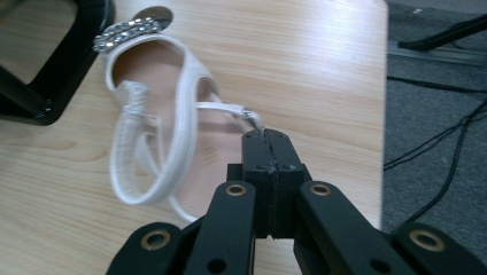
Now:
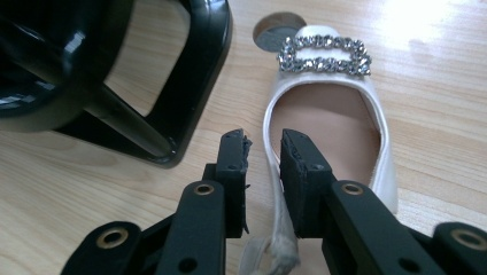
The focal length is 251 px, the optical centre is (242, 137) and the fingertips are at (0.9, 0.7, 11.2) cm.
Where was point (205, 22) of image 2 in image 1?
[88, 14]
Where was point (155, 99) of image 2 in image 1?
[37, 72]
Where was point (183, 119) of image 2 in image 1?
[60, 85]
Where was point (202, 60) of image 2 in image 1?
[81, 41]
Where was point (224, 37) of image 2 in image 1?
[102, 25]
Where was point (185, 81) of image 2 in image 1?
[65, 57]
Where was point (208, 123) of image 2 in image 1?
[86, 89]
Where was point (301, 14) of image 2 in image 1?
[170, 7]
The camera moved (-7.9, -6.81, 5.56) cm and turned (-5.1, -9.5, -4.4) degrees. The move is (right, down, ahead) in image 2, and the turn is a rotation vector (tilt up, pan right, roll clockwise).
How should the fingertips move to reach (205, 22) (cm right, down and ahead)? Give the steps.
Match in image 1: (88, 14)
Lens distortion: small
Without the rotation = (88, 14) rotated by (5.1, 9.5, 4.4) degrees = (145, -13)
Shift in x = 145 - 205 = -60 px
Pixels from centre = 145 - 242 = -97 px
Depth = (focal length * move right - pixels from centre * move ahead) / shift = (251 * (-7.9) - (-97) * 5.56) / (-60) = (-1982.9 - (-539.32)) / (-60) = -1443.58 / (-60) = 24.1 cm
Right of the camera ≈ -3.7 cm
Down from the camera ≈ -11.1 cm
From the fingertips = (right, down, depth) - fingertips = (-3.7, -11.1, 24.1) - (0.9, 0.7, 11.2) = (-4.6, -11.8, 12.9) cm
Would closing now pinch that exact spot? no
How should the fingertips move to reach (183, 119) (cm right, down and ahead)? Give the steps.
Match in image 1: (60, 85)
Lens distortion: small
Without the rotation = (60, 85) rotated by (5.1, 9.5, 4.4) degrees = (119, 56)
Shift in x = 119 - 183 = -64 px
Pixels from centre = 119 - 242 = -123 px
Depth = (focal length * move right - pixels from centre * move ahead) / shift = (251 * (-7.9) - (-123) * 5.56) / (-64) = (-1982.9 - (-683.88)) / (-64) = -1299.02 / (-64) = 20.3 cm
Right of the camera = (x - centre x) * depth / focal length = (183 - 242) * 20.3 / 251 = -4.8 cm
Down from the camera = (y - centre y) * depth / focal length = (119 - 137) * 20.3 / 251 = -1.5 cm
From the fingertips = (right, down, depth) - fingertips = (-4.8, -1.5, 20.3) - (0.9, 0.7, 11.2) = (-5.7, -2.2, 9.1) cm
Would closing now pinch that exact spot? no
